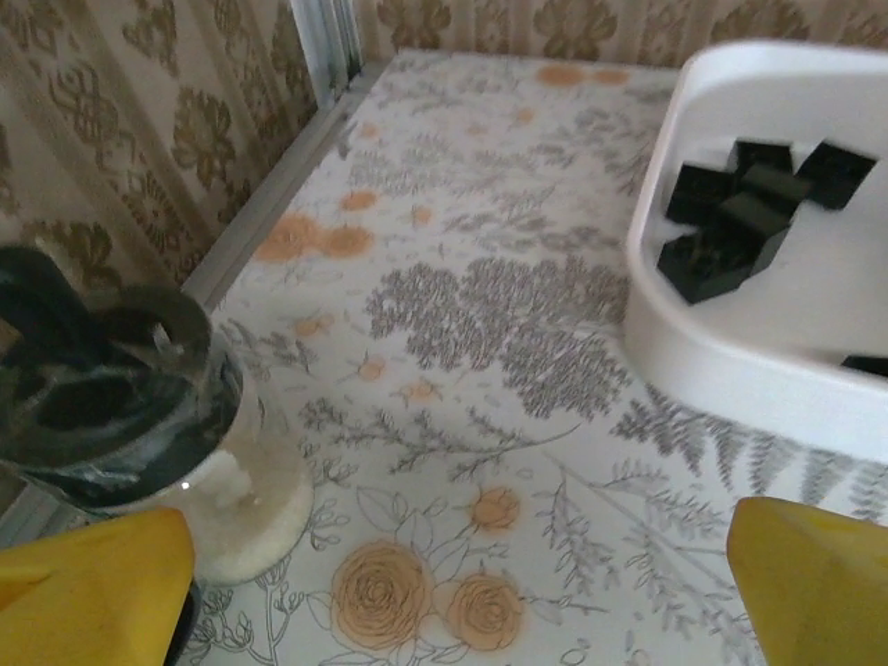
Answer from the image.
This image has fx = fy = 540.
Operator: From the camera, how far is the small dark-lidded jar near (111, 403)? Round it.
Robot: The small dark-lidded jar near (111, 403) sits about 14cm away.
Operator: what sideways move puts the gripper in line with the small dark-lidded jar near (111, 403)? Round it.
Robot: Approximately 9cm left.
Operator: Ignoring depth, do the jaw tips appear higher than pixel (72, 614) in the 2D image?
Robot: Yes.
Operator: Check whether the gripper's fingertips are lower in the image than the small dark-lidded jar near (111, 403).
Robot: Yes.
